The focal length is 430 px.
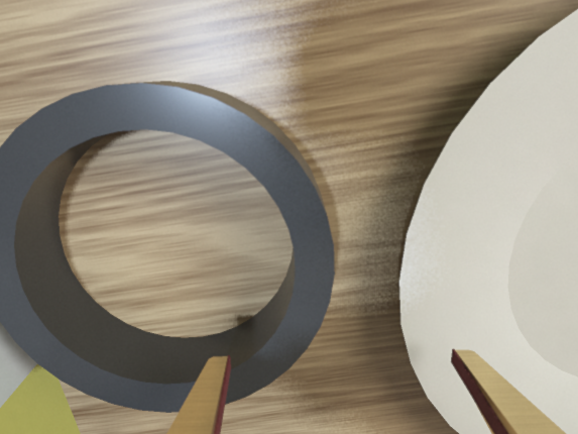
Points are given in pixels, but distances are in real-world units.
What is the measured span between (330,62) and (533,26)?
5.7 centimetres

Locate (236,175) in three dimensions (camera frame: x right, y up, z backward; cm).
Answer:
(-1.6, 1.3, -13.4)

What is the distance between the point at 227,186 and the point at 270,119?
25mm

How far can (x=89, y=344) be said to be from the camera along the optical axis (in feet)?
0.435

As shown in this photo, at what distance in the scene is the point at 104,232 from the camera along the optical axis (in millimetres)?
140

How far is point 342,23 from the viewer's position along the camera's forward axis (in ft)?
0.395

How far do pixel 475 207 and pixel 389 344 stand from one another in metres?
0.059

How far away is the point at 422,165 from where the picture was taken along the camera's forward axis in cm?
13.3

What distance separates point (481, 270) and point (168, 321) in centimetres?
10.6

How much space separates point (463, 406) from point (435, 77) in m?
0.109

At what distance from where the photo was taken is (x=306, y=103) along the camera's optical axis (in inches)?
5.01

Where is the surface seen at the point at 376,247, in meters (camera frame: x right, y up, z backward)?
(0.029, -0.010, -0.142)

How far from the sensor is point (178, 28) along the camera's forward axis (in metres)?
0.120

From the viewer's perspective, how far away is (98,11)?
119 millimetres

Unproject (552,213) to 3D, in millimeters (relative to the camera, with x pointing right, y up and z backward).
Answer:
(82, 1, -135)

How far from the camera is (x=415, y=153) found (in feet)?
0.434

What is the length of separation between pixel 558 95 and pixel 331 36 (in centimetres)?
6.3

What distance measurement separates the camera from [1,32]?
0.120 m
